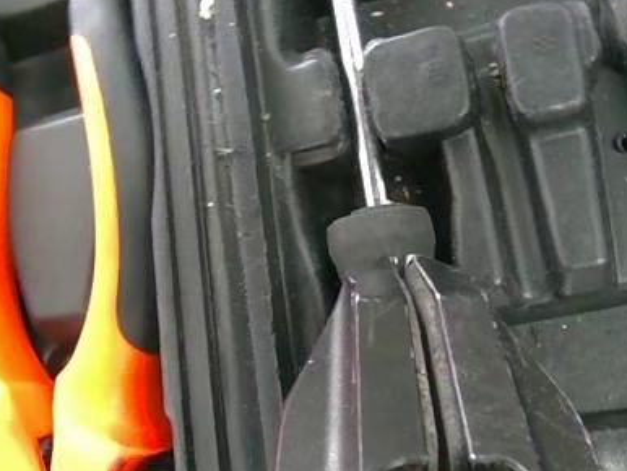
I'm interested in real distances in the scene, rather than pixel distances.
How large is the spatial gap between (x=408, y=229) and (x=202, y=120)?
4.1 cm

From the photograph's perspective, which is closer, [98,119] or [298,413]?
[298,413]

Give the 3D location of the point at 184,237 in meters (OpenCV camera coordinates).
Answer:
(-0.022, 0.000, 0.111)

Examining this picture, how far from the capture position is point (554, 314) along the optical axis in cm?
9.9

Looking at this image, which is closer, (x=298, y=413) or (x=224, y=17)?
(x=298, y=413)

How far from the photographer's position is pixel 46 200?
0.438 ft

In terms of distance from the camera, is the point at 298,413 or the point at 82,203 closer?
the point at 298,413

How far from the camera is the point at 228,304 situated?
0.105m

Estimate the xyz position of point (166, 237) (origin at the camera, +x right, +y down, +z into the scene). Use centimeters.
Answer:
(-2.5, 0.0, 11.1)

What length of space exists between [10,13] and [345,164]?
8.7 centimetres

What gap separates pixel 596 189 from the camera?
98mm

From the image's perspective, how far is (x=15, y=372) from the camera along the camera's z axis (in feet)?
0.402

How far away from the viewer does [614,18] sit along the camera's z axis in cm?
10.1

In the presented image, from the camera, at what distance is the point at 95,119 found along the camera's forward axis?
12.2 centimetres

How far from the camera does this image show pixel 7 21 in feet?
0.480

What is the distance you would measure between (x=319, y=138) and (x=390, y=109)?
0.044 feet

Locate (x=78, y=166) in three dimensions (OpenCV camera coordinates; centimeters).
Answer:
(-4.7, -1.4, 13.2)

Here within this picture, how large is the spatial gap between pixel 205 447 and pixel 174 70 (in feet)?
0.215

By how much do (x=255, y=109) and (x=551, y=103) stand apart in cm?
5.0

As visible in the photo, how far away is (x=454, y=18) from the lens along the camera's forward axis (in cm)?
12.5
